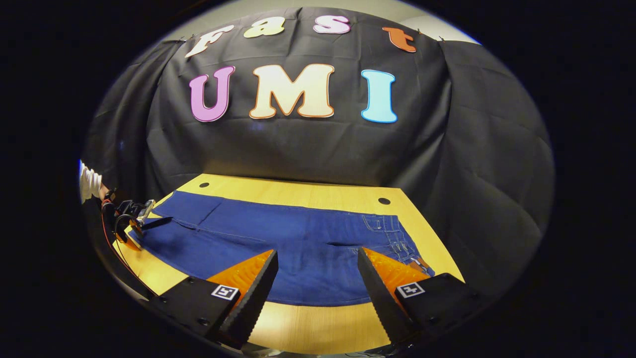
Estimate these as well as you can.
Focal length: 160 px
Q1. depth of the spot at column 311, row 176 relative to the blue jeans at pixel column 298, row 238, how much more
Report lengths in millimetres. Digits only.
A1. 392

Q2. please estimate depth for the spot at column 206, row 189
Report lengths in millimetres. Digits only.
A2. 629

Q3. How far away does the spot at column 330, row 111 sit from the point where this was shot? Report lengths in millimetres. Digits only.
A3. 639

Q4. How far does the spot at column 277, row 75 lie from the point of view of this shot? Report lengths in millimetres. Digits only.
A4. 555

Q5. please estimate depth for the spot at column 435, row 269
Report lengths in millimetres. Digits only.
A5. 272

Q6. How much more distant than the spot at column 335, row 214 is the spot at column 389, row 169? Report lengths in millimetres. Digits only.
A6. 226

